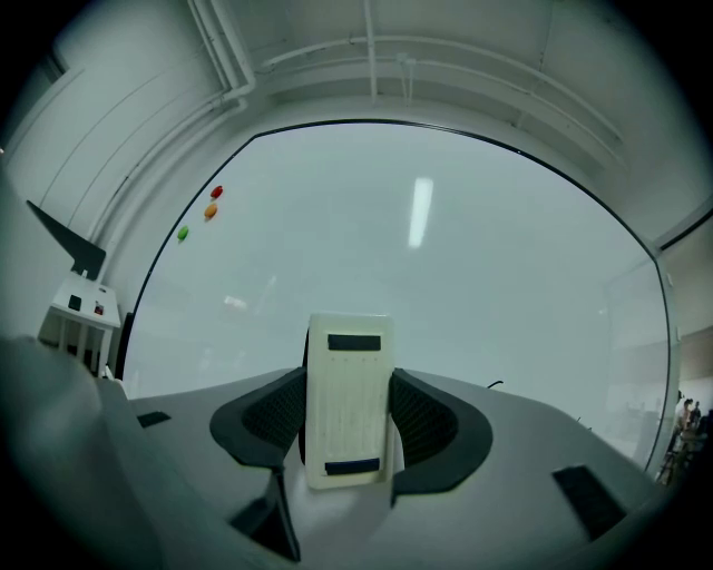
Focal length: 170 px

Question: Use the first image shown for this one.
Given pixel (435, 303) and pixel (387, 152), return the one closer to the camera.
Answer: pixel (435, 303)

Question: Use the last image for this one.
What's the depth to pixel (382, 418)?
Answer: roughly 9.5 centimeters

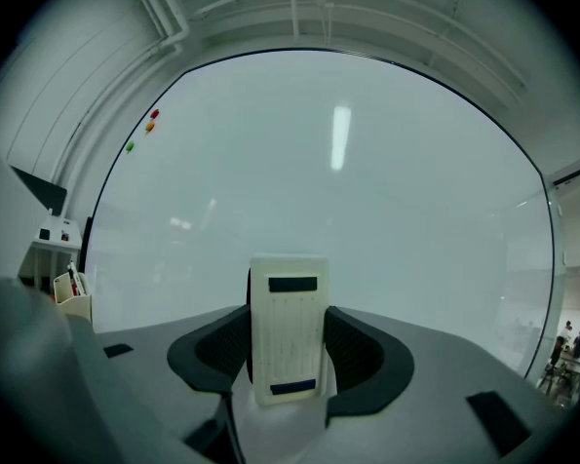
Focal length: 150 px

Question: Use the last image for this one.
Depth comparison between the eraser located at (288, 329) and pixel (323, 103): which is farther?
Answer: pixel (323, 103)

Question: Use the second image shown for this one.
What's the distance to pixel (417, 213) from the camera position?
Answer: roughly 13.8 centimeters

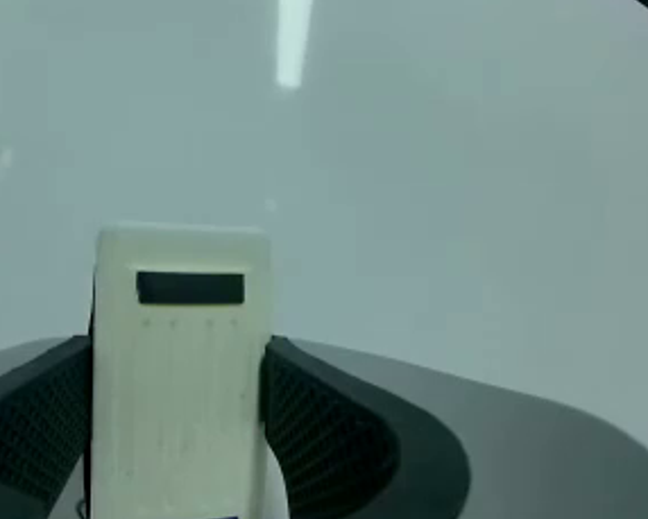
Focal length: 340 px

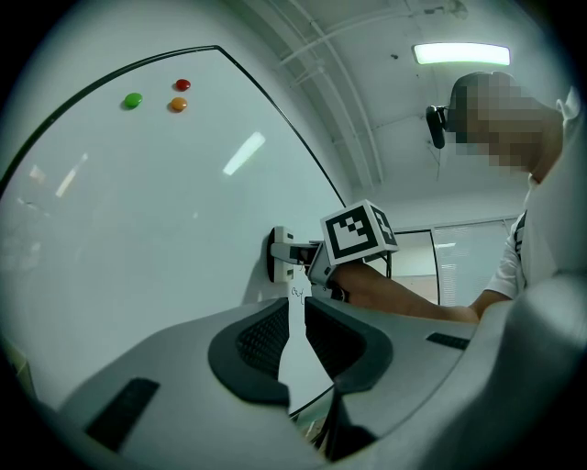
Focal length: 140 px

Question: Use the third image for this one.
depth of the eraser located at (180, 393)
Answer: roughly 8.9 centimeters

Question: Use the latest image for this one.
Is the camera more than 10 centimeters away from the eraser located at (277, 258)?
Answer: yes

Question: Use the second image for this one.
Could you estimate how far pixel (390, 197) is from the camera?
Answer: roughly 14.4 centimeters

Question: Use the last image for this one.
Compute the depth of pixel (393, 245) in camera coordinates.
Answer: roughly 15.1 centimeters

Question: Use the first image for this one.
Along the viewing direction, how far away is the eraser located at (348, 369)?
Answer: roughly 9.9 centimeters

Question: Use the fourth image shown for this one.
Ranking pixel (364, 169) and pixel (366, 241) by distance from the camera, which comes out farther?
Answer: pixel (364, 169)

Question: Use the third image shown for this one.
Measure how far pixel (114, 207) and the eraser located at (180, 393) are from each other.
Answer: roughly 9.2 centimeters

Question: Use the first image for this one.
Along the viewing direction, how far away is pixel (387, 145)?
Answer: roughly 20.9 centimeters

